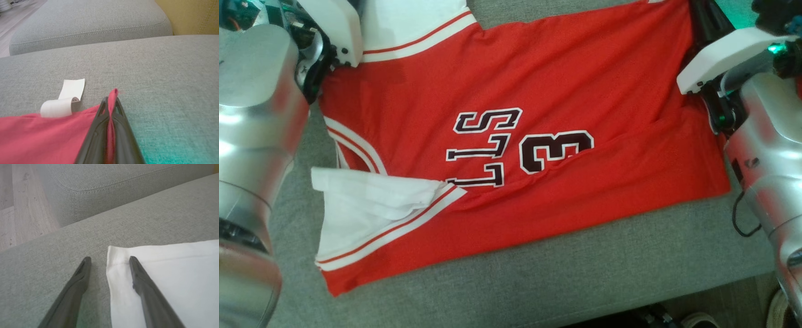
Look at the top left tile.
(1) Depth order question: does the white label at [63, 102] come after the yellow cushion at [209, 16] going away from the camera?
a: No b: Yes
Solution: a
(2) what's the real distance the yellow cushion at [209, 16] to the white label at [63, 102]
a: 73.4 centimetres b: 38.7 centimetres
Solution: b
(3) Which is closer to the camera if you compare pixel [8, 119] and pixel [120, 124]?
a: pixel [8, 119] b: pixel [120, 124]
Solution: b
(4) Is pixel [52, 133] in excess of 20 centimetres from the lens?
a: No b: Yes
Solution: a
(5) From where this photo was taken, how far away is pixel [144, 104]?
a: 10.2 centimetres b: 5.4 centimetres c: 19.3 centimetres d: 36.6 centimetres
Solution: a
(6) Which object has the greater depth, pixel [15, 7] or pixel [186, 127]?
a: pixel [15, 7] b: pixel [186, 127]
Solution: a
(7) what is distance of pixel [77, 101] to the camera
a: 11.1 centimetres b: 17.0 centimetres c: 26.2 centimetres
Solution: a
